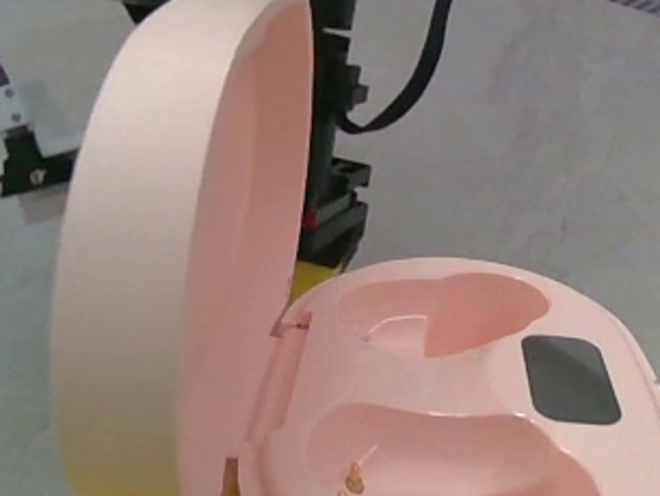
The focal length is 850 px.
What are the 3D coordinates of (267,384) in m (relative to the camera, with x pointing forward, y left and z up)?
(0.082, 0.006, -0.013)

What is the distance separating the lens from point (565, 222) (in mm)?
477

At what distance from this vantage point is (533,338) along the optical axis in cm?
8.9

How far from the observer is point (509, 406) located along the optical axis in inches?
3.07

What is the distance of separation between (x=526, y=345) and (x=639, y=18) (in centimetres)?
66.2

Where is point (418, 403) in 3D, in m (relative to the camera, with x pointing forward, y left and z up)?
(0.079, -0.008, -0.014)

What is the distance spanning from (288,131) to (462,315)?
30mm

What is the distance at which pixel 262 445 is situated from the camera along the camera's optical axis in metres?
0.07

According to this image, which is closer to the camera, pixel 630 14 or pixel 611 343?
pixel 611 343

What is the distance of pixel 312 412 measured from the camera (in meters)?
0.08

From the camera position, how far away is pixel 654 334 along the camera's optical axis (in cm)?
41.3

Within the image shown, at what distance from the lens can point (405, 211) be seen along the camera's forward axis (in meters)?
0.48

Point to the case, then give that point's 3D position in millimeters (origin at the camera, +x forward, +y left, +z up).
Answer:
(474, 477), at (75, -13, -20)

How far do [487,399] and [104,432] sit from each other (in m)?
0.04

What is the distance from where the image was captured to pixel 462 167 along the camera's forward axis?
1.683 ft

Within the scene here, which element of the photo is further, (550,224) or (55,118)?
(550,224)

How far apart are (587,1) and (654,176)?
0.807ft

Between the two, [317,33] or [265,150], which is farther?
[317,33]
